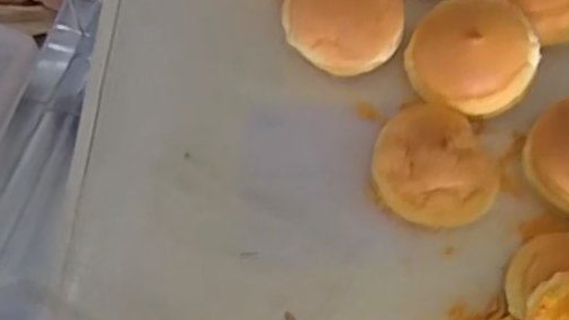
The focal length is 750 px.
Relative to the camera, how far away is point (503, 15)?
1.571ft

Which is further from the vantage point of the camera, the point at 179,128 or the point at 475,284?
the point at 179,128

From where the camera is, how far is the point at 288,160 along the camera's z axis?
0.515m

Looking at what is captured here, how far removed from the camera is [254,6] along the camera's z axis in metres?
0.539

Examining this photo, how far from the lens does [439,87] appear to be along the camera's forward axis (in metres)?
0.497

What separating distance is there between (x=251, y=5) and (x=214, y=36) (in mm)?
35

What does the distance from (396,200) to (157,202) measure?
158 mm

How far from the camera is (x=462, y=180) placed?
0.468 metres

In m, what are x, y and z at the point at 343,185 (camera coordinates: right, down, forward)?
(0.040, 0.017, 0.502)

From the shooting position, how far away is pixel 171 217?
495 mm

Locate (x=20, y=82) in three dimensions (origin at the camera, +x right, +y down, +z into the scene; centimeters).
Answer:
(-48.5, -14.2, 139.0)

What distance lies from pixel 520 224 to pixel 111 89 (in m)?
0.295

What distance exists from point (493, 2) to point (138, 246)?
28.0 cm

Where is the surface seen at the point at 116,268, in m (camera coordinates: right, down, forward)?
(-0.107, 0.069, 0.478)

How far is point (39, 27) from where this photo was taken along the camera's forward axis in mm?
1626

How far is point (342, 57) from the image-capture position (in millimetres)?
509

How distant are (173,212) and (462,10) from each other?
0.233 m

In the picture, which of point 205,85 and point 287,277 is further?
point 205,85

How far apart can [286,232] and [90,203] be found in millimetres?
132

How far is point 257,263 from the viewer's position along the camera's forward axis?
0.485 meters
